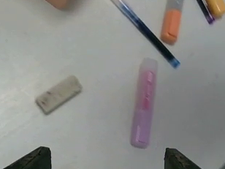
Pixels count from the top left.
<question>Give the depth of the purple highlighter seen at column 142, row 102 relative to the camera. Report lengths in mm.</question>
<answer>Close to 370 millimeters.</answer>
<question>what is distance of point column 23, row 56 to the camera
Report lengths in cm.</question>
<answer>Roughly 34.2 centimeters.</answer>
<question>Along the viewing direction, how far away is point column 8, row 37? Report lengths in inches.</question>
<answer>The camera is 13.5 inches from point column 8, row 37.</answer>
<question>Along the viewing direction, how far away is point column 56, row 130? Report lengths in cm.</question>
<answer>Close to 32.9 centimeters.</answer>
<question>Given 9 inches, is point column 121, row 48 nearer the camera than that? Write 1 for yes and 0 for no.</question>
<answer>0</answer>
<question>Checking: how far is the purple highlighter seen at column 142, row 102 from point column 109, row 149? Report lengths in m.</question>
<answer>Approximately 0.075 meters.</answer>
